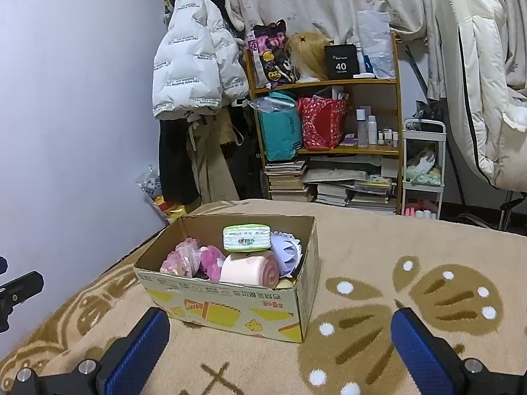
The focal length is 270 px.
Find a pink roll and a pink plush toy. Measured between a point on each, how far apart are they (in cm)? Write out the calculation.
Pink roll: at (251, 269), depth ≈ 29.6 cm
Pink plush toy: at (211, 255), depth ≈ 41.8 cm
Gap across the image ≈ 8.0 cm
Depth gap = 41.8 - 29.6 = 12.2 cm
Distance = √(gap across the image² + depth gap²) = √(8.0² + 12.2²) = 14.6 cm
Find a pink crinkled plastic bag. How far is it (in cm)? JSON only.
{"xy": [182, 261], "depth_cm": 39.1}
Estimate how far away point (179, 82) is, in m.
0.88
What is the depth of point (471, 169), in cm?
71.1
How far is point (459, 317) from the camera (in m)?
0.31
